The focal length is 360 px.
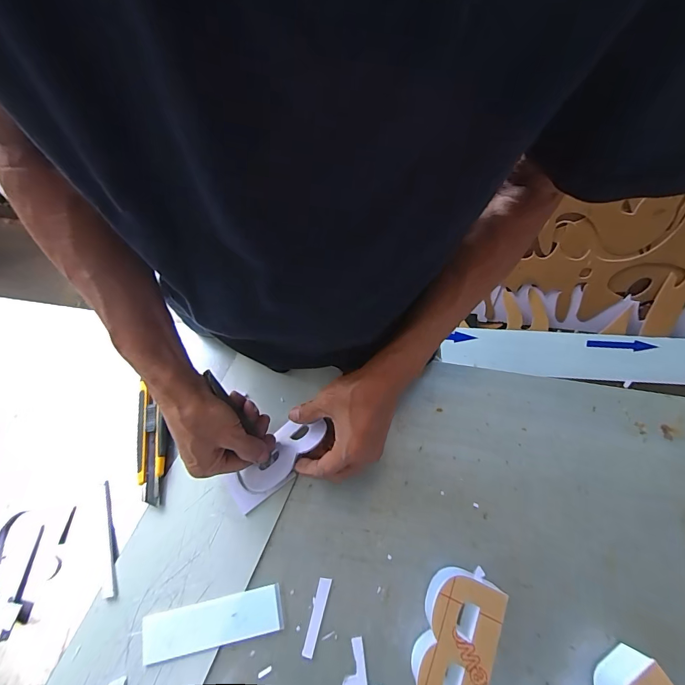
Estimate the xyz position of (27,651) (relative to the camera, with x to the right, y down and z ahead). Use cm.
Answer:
(-31.8, 31.1, 37.5)

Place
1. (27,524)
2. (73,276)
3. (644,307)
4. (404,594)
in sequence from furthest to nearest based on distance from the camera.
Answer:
(644,307), (27,524), (404,594), (73,276)

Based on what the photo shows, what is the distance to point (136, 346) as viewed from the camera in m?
0.322

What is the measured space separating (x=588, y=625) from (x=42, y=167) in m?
0.632

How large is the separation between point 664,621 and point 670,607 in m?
0.015

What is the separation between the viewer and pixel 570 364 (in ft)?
4.050

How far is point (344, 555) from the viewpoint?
39.2cm

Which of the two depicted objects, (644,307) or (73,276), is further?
(644,307)

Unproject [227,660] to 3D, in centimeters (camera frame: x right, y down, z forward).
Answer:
(-11.3, 30.9, 36.1)

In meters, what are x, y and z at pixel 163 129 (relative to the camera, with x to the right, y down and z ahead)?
(-0.097, -0.115, 0.196)

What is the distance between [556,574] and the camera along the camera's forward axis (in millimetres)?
378

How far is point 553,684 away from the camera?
347 mm

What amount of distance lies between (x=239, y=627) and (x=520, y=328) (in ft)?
3.824

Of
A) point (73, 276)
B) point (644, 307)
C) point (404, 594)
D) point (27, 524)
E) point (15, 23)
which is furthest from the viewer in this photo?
point (644, 307)

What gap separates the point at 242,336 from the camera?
1.096 feet

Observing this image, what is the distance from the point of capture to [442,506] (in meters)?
0.403

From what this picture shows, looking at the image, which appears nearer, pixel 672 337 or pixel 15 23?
pixel 15 23

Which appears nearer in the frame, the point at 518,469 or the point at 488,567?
the point at 488,567

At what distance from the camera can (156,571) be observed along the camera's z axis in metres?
0.390

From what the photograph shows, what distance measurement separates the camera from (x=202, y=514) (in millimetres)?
407

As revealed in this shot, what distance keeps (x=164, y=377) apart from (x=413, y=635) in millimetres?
346

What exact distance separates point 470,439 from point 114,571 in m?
0.413

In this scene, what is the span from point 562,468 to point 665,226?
3.089 feet
